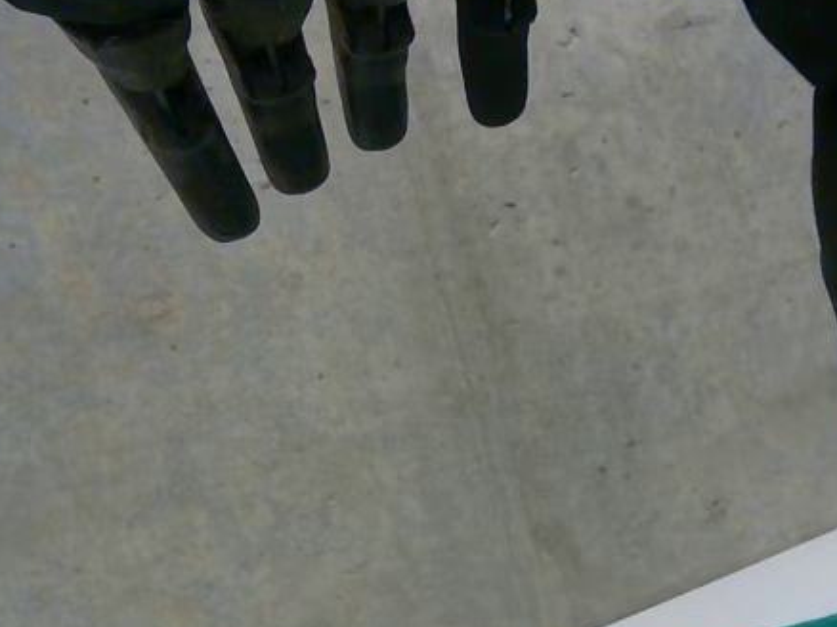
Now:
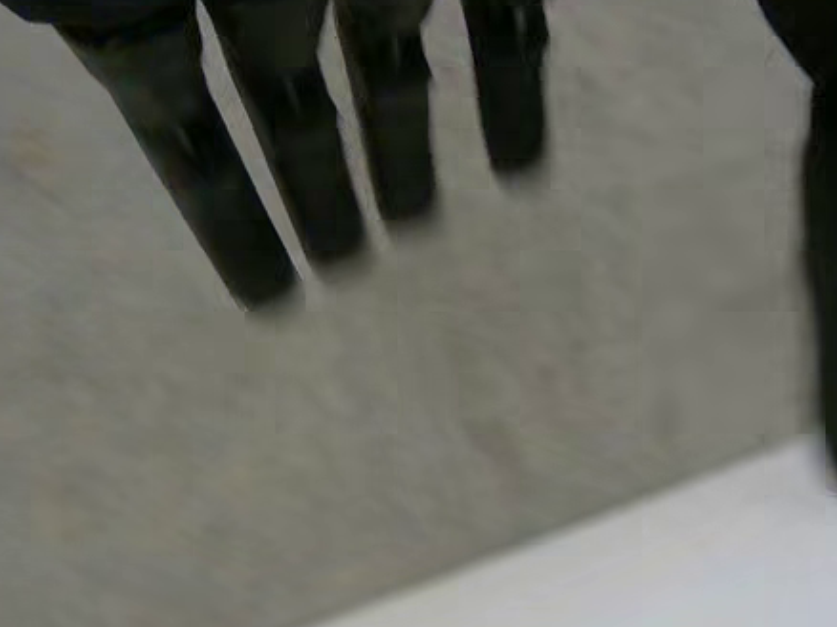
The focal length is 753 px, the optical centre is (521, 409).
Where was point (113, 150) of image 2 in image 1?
[222, 307]
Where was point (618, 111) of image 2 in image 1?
[662, 229]
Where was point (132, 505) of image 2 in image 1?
[243, 612]
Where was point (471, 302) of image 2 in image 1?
[532, 414]
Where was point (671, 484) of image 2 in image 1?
[722, 568]
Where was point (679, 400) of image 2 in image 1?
[727, 489]
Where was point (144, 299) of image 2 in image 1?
[250, 433]
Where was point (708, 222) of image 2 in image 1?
[750, 322]
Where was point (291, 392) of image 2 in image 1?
[376, 506]
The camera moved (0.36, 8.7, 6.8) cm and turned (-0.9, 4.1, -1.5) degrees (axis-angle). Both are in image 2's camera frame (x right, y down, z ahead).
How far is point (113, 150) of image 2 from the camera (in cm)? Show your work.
In image 1: (222, 307)
Lens distortion: small
Corrected for the turn = (222, 307) rotated by (0.9, -4.1, 1.5) degrees = (160, 283)
Shift in y = 283 − 150 = 133 px
Pixels from centre = 283 − 409 = -126 px
Depth = (focal length × move down − pixels from centre × move ahead) ÷ shift = (753 × 8.7 − (-126) × 6.8) ÷ 133 = (6551.1 − (-856.8)) ÷ 133 = 7407.9 ÷ 133 = 55.7 cm
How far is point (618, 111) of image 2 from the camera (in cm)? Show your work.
In image 1: (662, 229)
Lens distortion: small
Corrected for the turn = (662, 229) rotated by (0.9, -4.1, 1.5) degrees = (612, 222)
Shift in y = 222 − 111 = 111 px
Pixels from centre = 222 − 409 = -187 px
Depth = (focal length × move down − pixels from centre × move ahead) ÷ shift = (753 × 8.7 − (-187) × 6.8) ÷ 111 = (6551.1 − (-1271.6)) ÷ 111 = 7822.7 ÷ 111 = 70.5 cm
